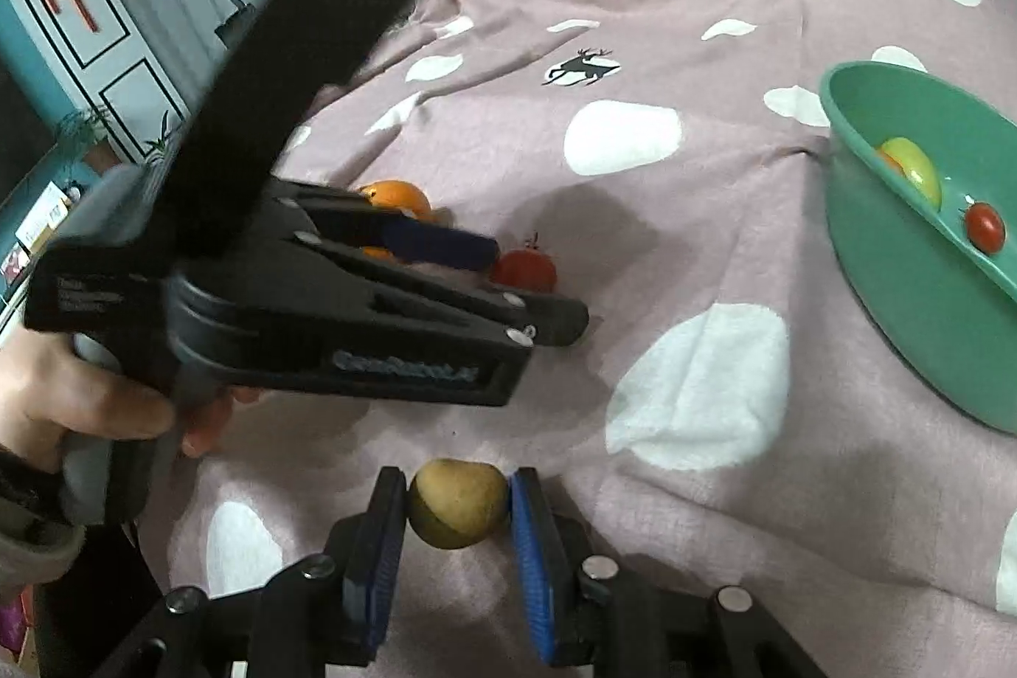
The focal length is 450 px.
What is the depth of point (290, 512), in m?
0.13
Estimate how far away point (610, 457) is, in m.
0.12
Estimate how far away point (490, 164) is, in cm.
25.8
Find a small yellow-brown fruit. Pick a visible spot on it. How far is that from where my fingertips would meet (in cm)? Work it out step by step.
Where the fingertips would meet: at (466, 493), depth ≈ 12.9 cm
Small yellow-brown fruit: at (458, 506), depth ≈ 10.9 cm
Ahead = object depth − fingertip depth = 10.9 − 12.9 = -2.0 cm
Right of the fingertips ≈ -0.2 cm
Down from the fingertips ≈ -0.2 cm
Straight-line distance = √(ahead² + right² + down²) = √((-2.0)² + (-0.2)² + (-0.2)²) = 2.0 cm
